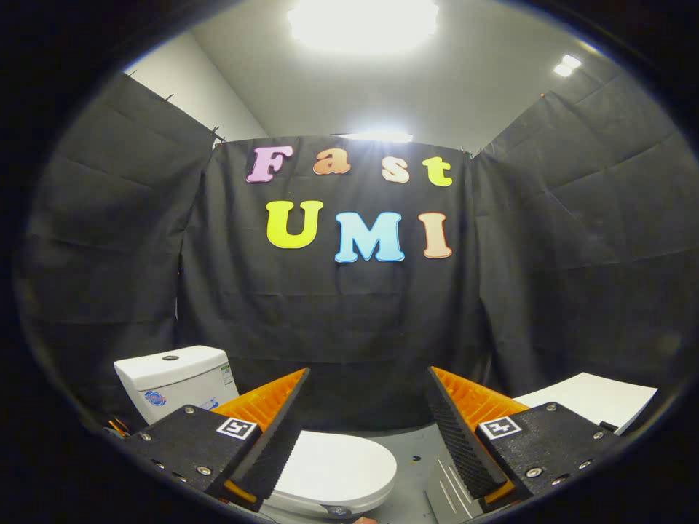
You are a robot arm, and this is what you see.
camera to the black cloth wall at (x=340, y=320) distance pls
107.8 cm
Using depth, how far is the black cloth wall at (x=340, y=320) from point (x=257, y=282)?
47.3 cm
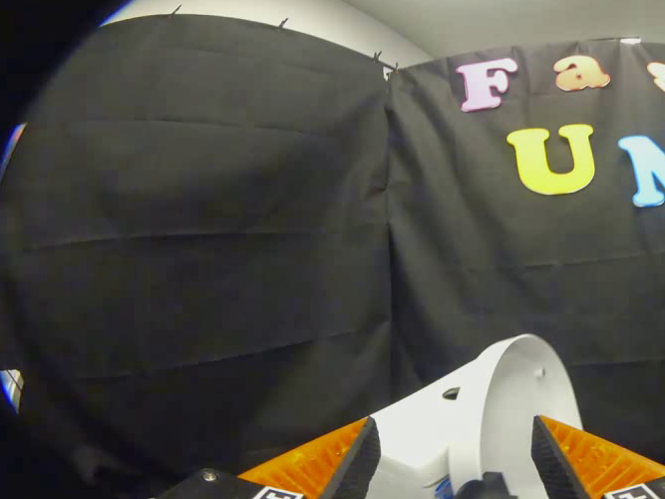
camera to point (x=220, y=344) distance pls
86.1 cm
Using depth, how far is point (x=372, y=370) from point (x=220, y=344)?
53.2 cm
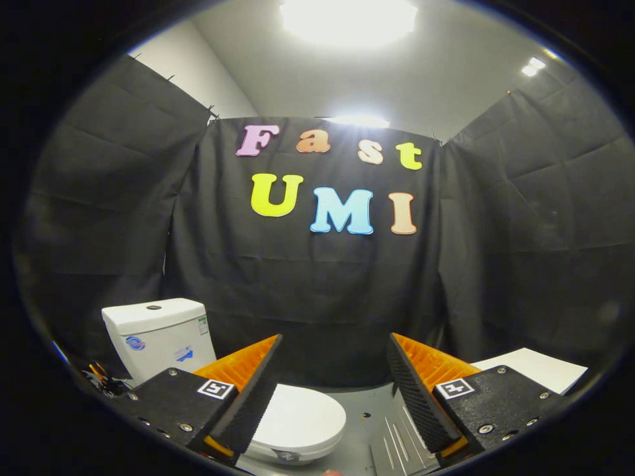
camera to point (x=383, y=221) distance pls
117.9 cm
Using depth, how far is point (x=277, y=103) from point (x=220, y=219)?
219.3 cm
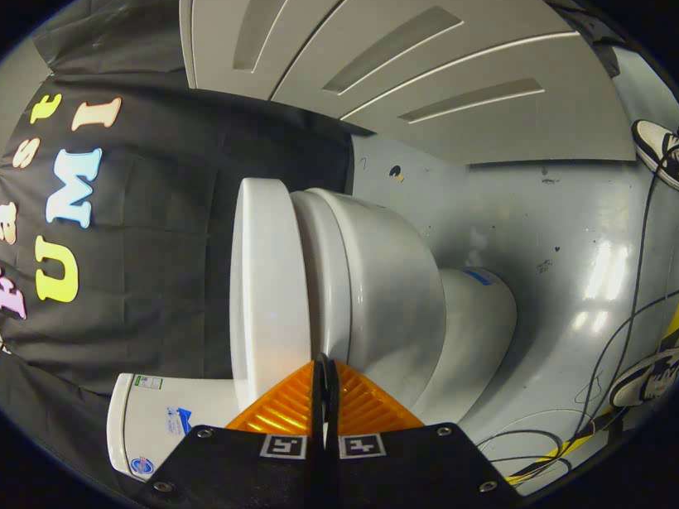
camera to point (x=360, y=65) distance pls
18.3 cm
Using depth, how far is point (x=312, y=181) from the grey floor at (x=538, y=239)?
85.0 cm
